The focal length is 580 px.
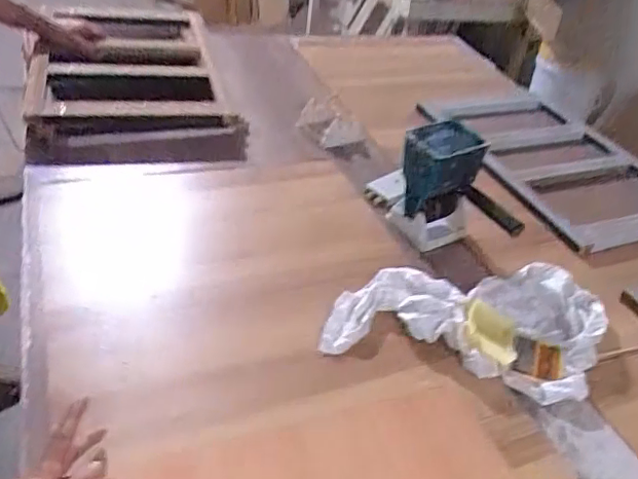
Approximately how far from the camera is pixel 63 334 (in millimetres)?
747

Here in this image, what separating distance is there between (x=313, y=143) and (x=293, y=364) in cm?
55.4

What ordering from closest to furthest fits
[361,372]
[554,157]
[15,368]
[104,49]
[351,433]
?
[351,433], [361,372], [554,157], [104,49], [15,368]

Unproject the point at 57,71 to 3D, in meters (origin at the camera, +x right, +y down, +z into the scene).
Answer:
(-0.528, -0.340, 1.214)

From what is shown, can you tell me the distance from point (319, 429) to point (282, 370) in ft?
0.337

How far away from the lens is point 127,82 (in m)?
1.178

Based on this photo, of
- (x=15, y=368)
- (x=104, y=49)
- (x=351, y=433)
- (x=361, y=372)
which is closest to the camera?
(x=351, y=433)

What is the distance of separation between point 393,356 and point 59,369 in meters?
0.417

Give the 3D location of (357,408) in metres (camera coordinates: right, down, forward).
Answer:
(0.046, 0.204, 0.703)

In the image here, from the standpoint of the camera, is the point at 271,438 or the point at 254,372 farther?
the point at 254,372

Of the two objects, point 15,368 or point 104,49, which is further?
point 15,368

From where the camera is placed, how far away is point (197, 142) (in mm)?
1147

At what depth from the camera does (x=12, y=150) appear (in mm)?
2216

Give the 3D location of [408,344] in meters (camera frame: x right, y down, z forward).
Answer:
(0.123, 0.145, 0.796)

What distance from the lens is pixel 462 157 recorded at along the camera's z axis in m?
0.886

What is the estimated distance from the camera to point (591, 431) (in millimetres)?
706

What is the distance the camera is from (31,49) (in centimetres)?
132.0

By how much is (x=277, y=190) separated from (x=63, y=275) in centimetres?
39.9

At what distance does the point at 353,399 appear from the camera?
28.16 inches

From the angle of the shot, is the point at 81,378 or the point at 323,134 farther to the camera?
the point at 323,134

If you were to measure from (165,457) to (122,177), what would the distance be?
1.853ft

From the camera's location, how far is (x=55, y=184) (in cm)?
102.1

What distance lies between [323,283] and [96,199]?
0.458 meters
